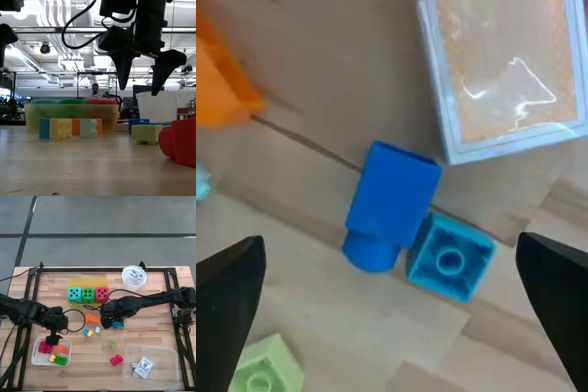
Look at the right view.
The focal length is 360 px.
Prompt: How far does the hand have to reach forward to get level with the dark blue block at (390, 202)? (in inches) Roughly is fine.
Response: 2 in

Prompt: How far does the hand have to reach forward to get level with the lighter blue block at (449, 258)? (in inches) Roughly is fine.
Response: 2 in

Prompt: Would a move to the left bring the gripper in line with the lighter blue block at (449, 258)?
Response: nope

